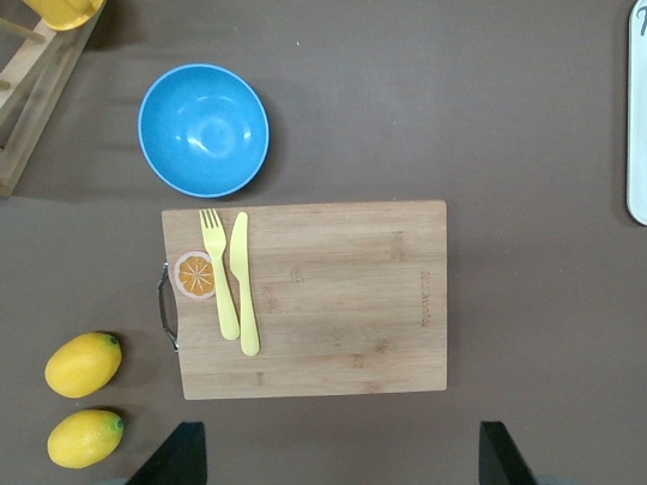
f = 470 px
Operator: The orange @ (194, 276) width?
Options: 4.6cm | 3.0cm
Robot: 4.6cm
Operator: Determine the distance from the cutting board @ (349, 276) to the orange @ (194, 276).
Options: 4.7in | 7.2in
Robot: 7.2in
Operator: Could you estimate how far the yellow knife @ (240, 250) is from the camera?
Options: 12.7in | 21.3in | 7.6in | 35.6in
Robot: 21.3in
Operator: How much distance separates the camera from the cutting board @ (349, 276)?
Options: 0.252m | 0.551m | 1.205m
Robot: 0.551m
